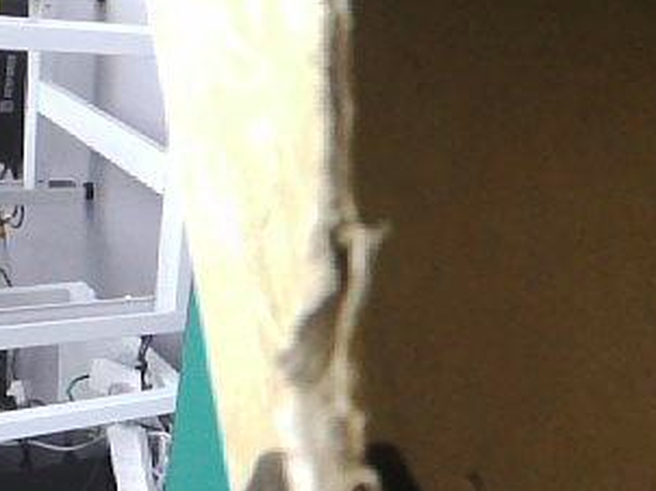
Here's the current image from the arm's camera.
Q: If I'm looking through this camera, how far away is the point at (31,135)? A rough figure will do.
A: The camera is 3.1m from the point at (31,135).
Q: If I'm looking through this camera, how far away is the point at (107,220)? A rough figure will do.
A: The camera is 3.0m from the point at (107,220).
Q: If I'm looking through this camera, how far away is the point at (81,235)? A rough figure will do.
A: The camera is 3.2m from the point at (81,235).
Q: If I'm looking through this camera, how far away is the point at (33,233)? A rough figure will do.
A: The camera is 3.5m from the point at (33,233).
